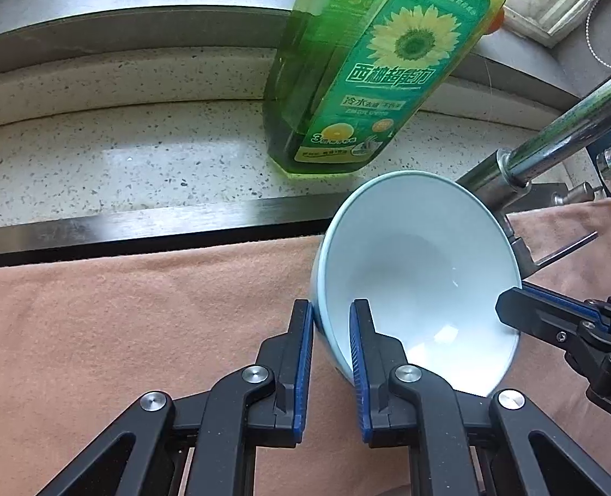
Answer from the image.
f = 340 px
Taking the green detergent bottle at pixel (381, 41) as the reference, how far behind it is the pale blue bowl at pixel (424, 276) in depth? Roughly is fine.
=> 3 centimetres
What is the Euclidean distance between the pink-brown cloth at pixel (92, 351) and the spot at pixel (429, 282)? Roughly is fine.
=> 18 centimetres
From where this photo was taken, how far away is the pink-brown cloth at pixel (92, 351)? Roughly is fine.
=> 15 centimetres
From where this photo was taken, how far away is the spot at pixel (185, 106)? Roughly is fine.
=> 24 centimetres
